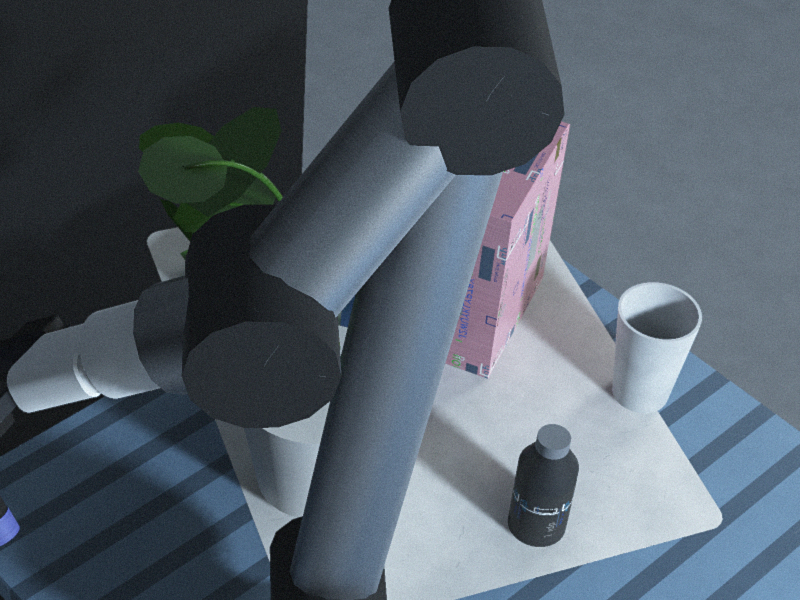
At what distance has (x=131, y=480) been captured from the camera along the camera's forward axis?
61.04 inches

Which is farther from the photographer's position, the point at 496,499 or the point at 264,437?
the point at 496,499

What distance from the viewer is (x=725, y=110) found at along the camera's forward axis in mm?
3293

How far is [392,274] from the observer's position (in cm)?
105.0

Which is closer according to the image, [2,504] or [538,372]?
[2,504]

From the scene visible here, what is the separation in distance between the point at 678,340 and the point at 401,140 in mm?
684

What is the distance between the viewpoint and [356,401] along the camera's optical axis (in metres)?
1.13

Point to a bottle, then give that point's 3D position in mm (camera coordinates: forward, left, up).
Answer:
(543, 488), at (1468, -126, -166)

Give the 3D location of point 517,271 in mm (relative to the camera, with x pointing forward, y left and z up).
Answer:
(1631, -115, 28)

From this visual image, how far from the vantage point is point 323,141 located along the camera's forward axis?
314.0cm

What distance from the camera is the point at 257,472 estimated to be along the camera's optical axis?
1.52 meters

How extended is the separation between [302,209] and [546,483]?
0.57 metres

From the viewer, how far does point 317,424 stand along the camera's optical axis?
144.0cm

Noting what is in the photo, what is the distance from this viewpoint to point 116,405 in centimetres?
161.5

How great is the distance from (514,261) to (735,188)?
1618 millimetres

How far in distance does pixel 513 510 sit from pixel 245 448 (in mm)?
265

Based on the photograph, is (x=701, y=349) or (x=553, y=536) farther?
(x=701, y=349)

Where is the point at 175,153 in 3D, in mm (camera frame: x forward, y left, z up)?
(1238, 167, 109)
